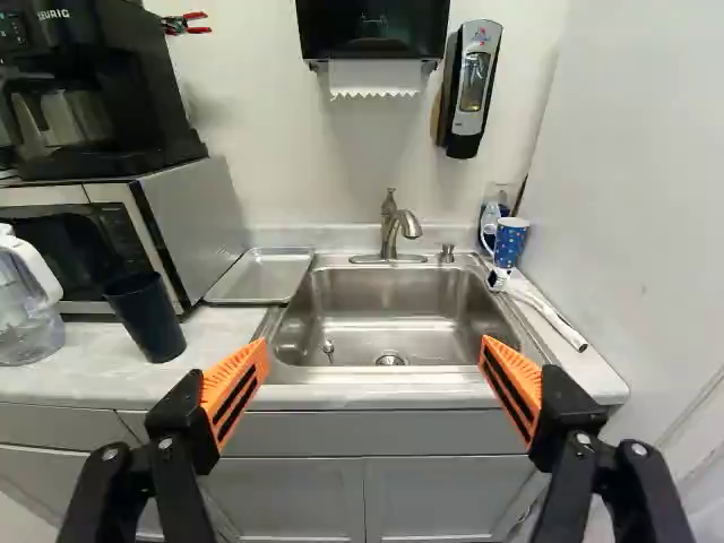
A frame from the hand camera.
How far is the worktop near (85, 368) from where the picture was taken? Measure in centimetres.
Looks like 48.2 centimetres.
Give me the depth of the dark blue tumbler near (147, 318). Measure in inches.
Roughly 17.4 inches from the viewpoint.
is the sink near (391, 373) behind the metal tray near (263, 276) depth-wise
No.
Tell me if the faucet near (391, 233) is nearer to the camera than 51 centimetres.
No.
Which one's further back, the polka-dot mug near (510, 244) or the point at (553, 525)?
The polka-dot mug near (510, 244) is farther.
